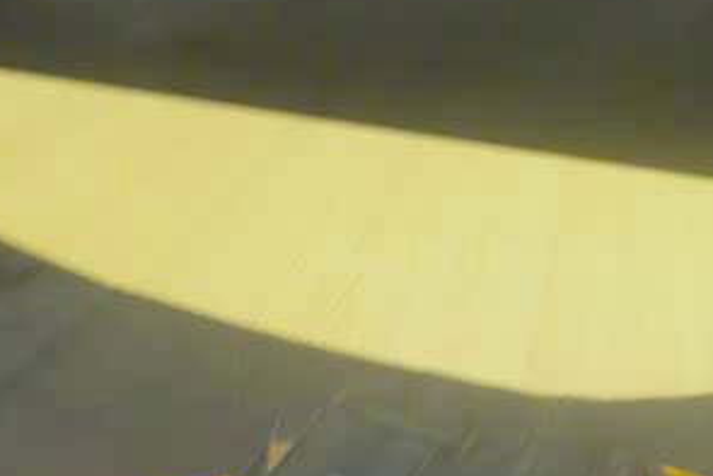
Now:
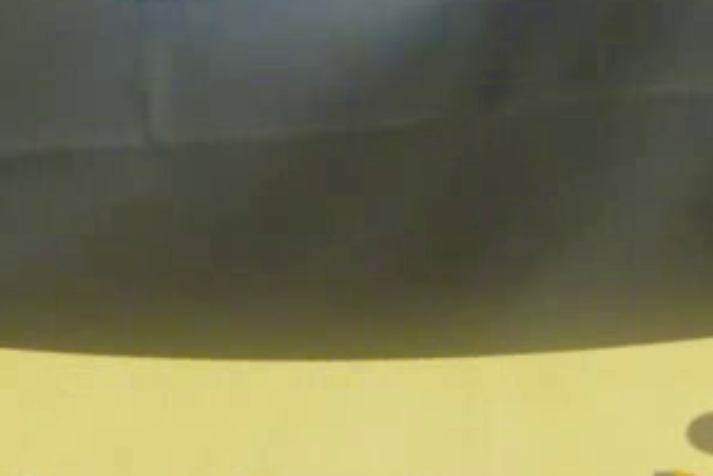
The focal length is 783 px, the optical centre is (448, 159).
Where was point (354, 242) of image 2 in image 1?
[632, 42]
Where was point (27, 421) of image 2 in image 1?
[217, 190]
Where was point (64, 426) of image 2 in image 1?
[269, 192]
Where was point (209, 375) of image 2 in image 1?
[450, 159]
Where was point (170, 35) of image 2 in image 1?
out of view
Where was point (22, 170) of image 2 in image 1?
out of view
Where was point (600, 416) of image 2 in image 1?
out of view
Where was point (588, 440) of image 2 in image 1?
out of view
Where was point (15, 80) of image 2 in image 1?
out of view
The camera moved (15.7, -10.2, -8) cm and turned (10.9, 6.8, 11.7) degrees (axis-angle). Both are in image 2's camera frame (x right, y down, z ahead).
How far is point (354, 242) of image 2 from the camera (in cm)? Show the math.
In image 1: (632, 42)
Lens distortion: too large to triangulate
Depth ≈ 75.7 cm
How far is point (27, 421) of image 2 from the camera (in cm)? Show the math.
In image 1: (217, 190)
Lens distortion: too large to triangulate
Depth ≈ 56.2 cm
